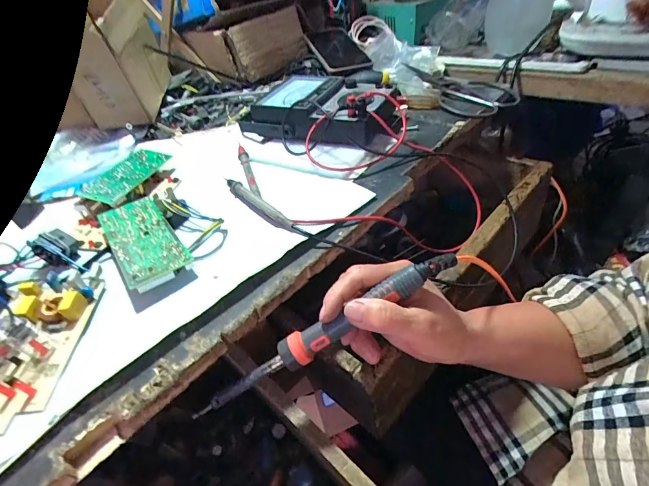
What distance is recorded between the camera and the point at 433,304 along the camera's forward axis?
0.918 feet

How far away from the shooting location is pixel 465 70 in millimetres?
571

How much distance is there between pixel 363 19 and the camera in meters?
0.564

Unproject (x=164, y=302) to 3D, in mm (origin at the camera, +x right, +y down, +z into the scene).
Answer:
(-132, 49, 301)

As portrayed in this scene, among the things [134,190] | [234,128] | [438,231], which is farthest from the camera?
[438,231]

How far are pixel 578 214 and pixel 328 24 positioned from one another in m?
0.548

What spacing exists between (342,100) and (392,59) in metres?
0.214

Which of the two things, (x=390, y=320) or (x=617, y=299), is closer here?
(x=390, y=320)

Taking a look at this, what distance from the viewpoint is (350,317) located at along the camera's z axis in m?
0.264

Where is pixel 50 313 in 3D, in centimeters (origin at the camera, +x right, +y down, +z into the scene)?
(-22.2, 5.7, 29.6)

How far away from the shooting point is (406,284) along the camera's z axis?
0.874ft

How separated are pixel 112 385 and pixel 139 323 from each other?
4.9 cm

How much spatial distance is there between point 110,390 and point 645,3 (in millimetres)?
718

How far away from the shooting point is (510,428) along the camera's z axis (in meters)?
0.431

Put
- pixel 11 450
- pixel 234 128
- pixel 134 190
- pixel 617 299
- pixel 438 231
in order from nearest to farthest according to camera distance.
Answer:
pixel 11 450 < pixel 617 299 < pixel 134 190 < pixel 234 128 < pixel 438 231

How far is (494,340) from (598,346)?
86 mm

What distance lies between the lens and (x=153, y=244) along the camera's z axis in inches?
13.16

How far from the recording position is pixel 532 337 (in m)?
0.303

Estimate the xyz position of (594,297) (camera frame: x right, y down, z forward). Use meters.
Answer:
(0.234, 0.047, 0.317)

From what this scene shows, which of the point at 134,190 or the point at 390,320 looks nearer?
the point at 390,320

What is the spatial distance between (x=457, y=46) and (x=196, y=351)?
58.1cm

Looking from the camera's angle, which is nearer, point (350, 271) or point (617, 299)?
point (350, 271)

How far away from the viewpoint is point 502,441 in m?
0.427
